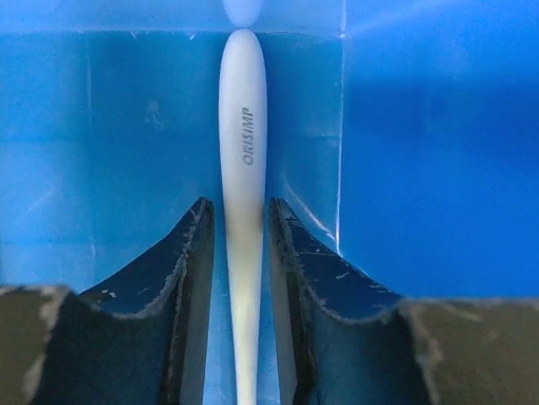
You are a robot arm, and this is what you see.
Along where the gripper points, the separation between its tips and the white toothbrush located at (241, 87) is 23 mm.
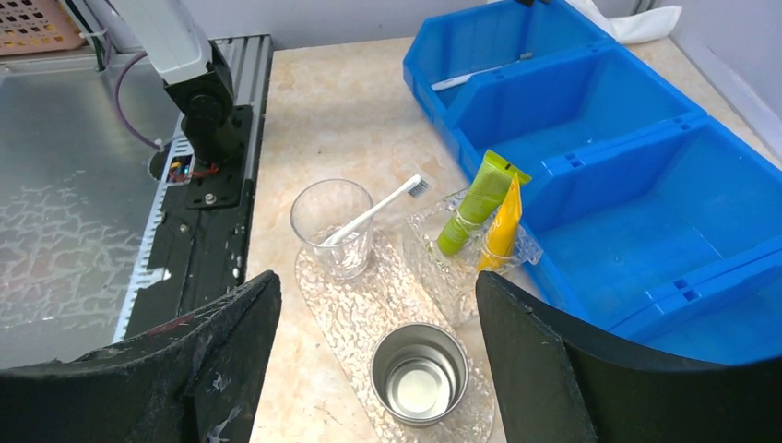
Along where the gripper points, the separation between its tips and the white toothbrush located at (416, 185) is 279 mm.
